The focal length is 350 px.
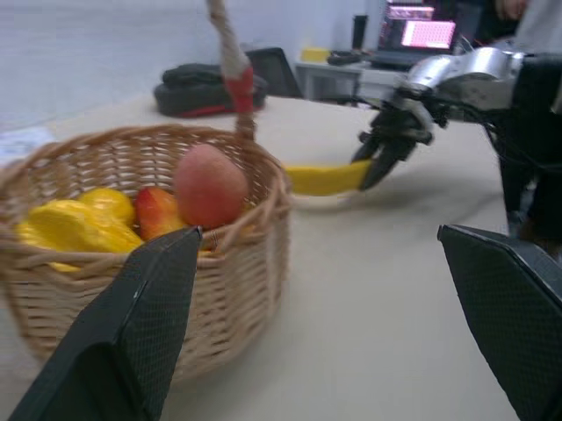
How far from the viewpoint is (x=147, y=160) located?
0.31 meters

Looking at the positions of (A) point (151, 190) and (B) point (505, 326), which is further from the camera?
(A) point (151, 190)

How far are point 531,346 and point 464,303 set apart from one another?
2.5 centimetres

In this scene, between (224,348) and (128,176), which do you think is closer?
(224,348)

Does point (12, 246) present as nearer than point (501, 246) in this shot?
No

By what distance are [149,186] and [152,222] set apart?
67mm

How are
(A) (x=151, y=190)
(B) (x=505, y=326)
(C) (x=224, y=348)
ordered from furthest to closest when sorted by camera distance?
(A) (x=151, y=190), (C) (x=224, y=348), (B) (x=505, y=326)

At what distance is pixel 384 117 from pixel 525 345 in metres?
0.36

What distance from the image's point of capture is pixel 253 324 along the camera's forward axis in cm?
21.6

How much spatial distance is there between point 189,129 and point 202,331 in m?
0.19

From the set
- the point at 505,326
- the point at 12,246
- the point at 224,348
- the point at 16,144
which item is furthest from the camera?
the point at 16,144

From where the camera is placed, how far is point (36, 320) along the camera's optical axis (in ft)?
0.54

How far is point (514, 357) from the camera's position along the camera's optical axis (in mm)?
69

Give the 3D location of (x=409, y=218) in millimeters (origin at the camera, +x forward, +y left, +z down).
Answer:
(381, -142, 8)

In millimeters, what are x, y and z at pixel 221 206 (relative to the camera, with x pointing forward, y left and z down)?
(261, 45, -4)

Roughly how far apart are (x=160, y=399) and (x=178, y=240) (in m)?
0.04

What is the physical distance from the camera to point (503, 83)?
13.94 inches

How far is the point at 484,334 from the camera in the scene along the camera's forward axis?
0.08 m

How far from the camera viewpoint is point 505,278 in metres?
0.07

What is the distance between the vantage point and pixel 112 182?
0.30 m

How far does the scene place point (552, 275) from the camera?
6.5 centimetres

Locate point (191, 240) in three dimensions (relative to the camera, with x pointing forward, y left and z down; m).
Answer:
(0.094, 0.024, 0.008)

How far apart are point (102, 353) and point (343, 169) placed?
0.36 meters
